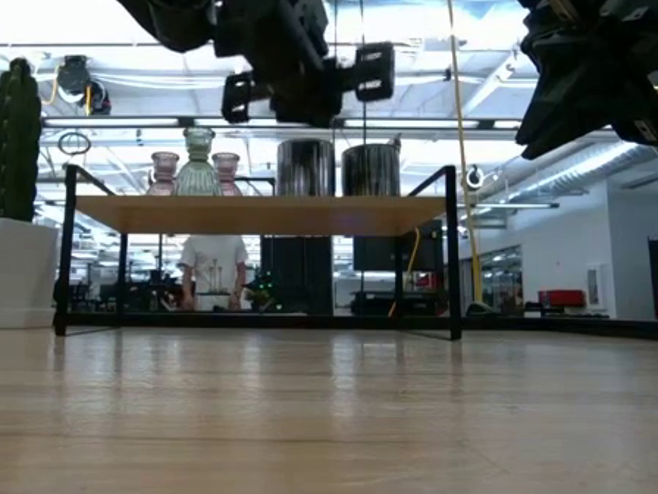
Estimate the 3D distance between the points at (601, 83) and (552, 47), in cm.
4.9
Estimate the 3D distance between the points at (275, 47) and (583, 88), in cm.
22.8
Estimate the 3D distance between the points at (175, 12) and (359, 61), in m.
0.175
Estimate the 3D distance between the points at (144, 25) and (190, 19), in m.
0.058
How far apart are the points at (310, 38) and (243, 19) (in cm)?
10.9
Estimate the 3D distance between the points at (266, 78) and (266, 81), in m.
0.005
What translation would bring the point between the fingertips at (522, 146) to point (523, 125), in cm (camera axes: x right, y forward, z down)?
-0.2, -0.5, -1.4
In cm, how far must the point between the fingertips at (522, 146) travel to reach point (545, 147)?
1.5
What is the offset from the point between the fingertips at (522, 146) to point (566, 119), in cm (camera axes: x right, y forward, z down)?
2.8, -0.8, -1.8
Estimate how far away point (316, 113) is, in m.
0.494
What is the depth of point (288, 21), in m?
0.396
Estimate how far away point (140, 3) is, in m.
0.388
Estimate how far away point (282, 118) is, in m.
0.513
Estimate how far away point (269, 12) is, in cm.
37.4
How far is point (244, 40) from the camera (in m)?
0.368
